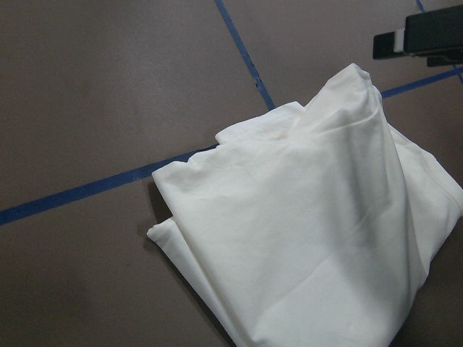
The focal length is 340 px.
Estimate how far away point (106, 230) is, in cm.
26.4
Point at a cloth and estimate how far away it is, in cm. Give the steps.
Pixel: (307, 228)
Edges: (234, 125), (399, 328)
Size in pixels = √((399 − 234)² + (328 − 125)²) = 262 px
Real size ≈ 25.6 cm
Distance = focal length × real size / size in pixels = 340 × 25.6 / 262 = 33.2 cm
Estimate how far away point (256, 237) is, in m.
0.294
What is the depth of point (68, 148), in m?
0.270
